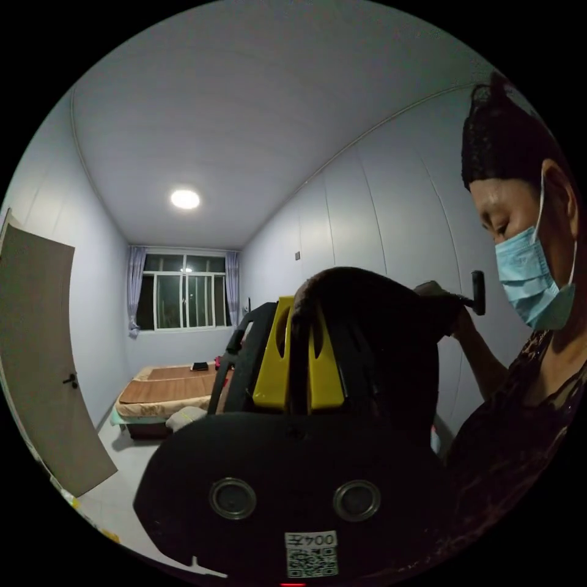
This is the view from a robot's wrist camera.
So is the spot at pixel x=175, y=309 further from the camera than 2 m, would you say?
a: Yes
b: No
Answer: a
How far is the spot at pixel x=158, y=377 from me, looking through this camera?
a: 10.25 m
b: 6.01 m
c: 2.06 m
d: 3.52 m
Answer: c
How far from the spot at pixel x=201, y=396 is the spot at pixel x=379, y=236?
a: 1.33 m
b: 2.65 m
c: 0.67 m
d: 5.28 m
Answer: b
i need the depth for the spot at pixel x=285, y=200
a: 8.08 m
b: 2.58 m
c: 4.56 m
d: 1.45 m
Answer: b
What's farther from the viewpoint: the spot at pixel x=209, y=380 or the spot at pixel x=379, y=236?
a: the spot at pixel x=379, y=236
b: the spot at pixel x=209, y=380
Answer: b
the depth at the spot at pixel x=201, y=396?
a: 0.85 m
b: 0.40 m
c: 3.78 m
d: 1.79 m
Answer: d
